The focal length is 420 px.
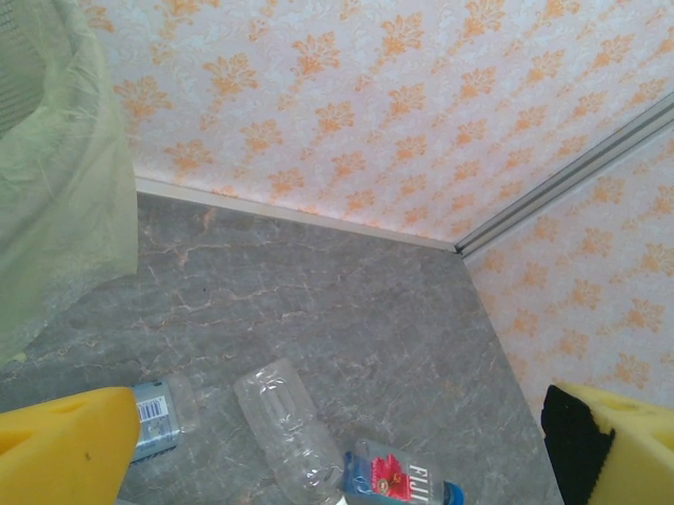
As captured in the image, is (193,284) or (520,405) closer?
(193,284)

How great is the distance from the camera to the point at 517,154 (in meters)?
0.690

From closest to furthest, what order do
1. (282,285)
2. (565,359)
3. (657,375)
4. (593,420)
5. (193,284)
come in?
(593,420) < (193,284) < (282,285) < (657,375) < (565,359)

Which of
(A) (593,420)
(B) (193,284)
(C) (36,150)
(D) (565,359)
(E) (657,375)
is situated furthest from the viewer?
(D) (565,359)

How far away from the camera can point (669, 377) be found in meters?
0.631

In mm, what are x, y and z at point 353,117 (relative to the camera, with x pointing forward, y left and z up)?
(532, -28, 175)

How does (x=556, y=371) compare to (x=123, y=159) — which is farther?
(x=556, y=371)

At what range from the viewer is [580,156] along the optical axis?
0.738 metres

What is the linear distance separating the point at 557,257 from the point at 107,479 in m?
0.841

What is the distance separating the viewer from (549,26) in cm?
48.5

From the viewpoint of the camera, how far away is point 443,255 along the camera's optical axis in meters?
0.831

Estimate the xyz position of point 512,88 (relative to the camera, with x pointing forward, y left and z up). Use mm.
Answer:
(558, -245, 224)

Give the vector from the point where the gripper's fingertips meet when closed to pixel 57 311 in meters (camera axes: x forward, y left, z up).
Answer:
(0.050, 0.097, 0.014)

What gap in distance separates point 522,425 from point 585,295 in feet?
0.841

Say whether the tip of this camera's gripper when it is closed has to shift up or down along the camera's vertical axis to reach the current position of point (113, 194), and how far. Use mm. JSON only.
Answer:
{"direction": "up", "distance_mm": 57}

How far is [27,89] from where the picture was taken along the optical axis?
195 mm

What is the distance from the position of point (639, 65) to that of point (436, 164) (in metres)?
0.305

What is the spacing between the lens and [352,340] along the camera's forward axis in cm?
56.0

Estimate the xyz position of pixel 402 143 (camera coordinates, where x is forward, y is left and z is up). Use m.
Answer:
(0.599, -0.103, 0.159)

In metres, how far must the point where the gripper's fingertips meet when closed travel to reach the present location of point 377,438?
0.451

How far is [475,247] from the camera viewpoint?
900 mm

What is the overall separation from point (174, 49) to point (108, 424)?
0.403 m

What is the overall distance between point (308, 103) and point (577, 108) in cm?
42.6

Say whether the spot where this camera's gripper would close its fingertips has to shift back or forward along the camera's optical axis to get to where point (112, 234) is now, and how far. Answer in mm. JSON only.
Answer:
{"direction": "forward", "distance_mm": 62}

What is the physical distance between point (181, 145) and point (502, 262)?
66.8 centimetres

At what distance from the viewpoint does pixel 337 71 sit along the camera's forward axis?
46.6cm

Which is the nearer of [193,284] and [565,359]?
[193,284]
